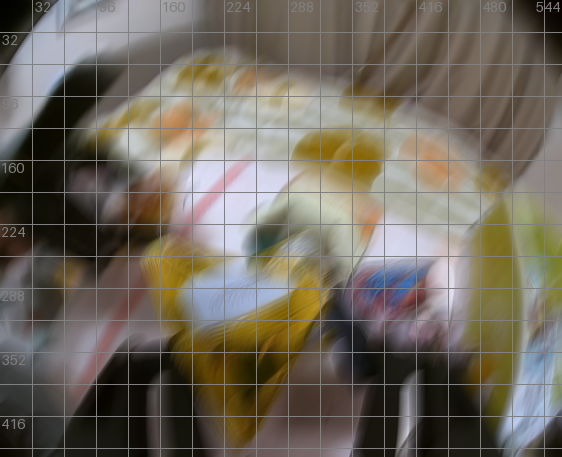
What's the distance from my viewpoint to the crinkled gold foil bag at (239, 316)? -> 7.5 cm
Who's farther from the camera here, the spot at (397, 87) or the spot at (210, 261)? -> the spot at (397, 87)
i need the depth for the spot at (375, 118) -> 75.0 cm
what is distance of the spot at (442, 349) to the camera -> 6.0 cm
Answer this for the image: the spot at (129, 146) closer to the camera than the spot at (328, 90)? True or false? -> true
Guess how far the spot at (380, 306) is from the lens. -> 14.5 cm
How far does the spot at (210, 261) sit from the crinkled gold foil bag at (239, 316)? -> 2.5 cm
